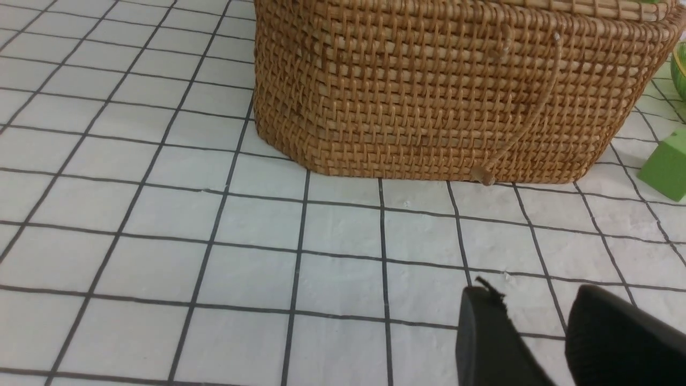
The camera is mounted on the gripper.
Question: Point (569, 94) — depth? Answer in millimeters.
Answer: 288 mm

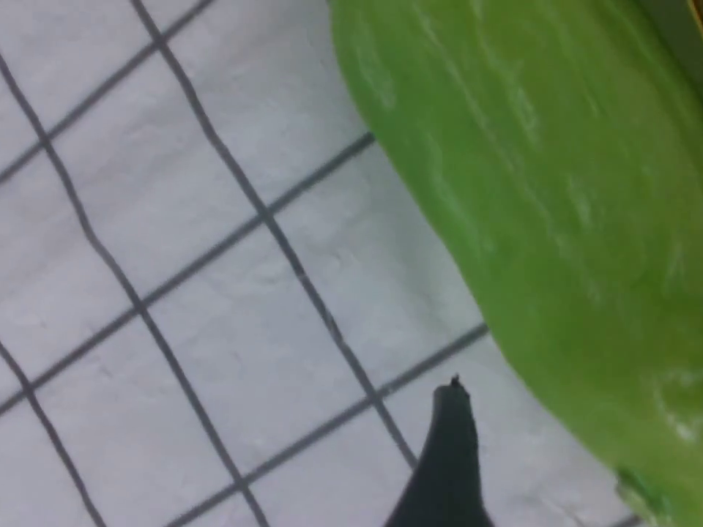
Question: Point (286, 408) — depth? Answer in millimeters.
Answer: 175 mm

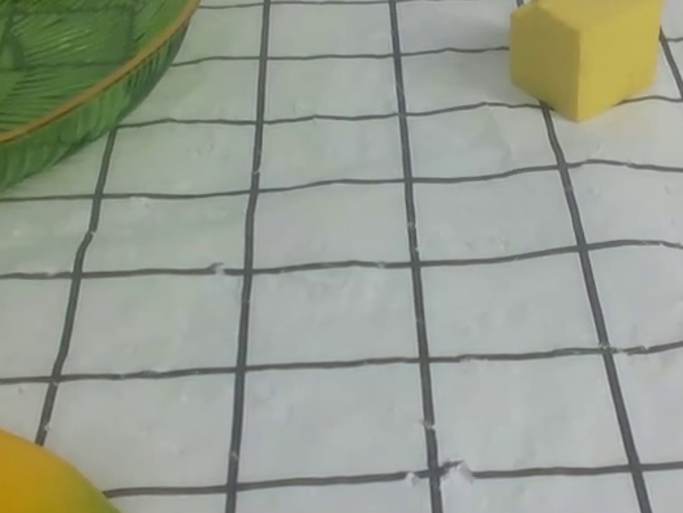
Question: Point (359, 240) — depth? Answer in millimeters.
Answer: 351 mm

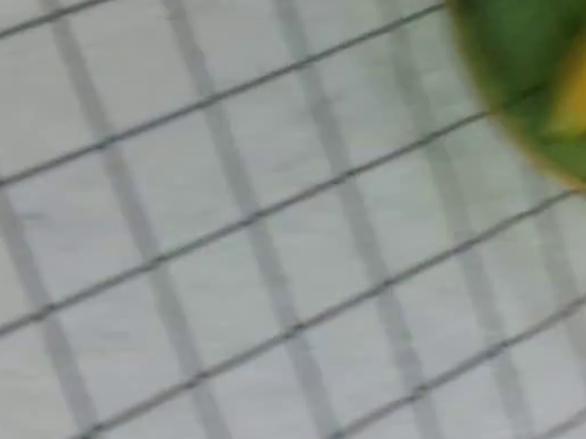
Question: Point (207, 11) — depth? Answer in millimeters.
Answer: 409 mm

